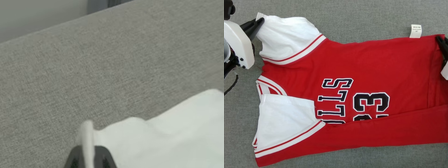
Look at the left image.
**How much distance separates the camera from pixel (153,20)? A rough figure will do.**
26 cm

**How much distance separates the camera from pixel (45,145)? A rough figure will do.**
17 cm

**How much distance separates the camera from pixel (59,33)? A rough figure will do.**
24 cm

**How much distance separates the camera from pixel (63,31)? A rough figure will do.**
24 cm

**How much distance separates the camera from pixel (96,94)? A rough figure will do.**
20 cm

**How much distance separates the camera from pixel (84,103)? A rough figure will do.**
19 cm

